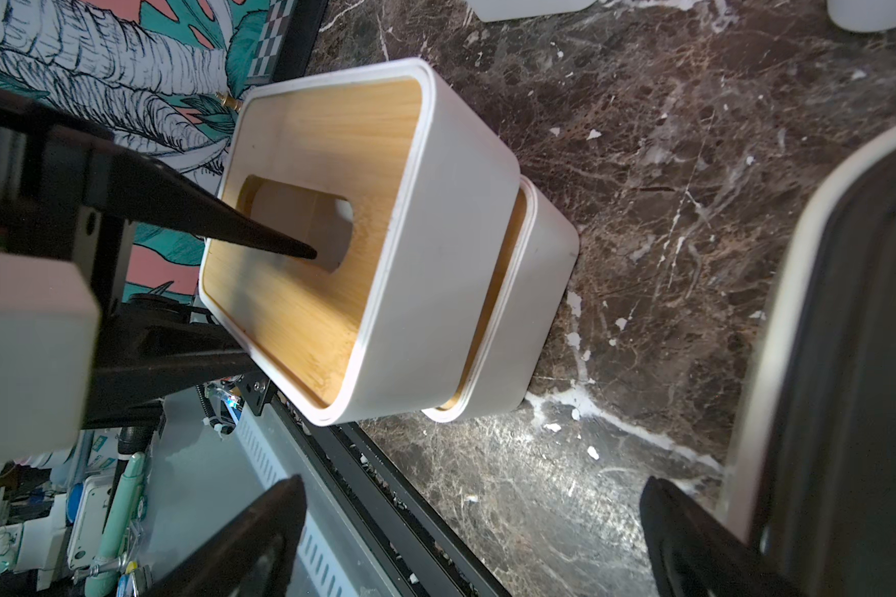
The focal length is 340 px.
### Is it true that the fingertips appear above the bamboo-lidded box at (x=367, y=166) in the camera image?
no

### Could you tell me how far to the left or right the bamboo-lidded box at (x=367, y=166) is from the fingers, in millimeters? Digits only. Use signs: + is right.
-38

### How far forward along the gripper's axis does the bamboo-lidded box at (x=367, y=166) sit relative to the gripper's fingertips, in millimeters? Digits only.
68

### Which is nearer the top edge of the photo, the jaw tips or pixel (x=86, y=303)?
pixel (x=86, y=303)

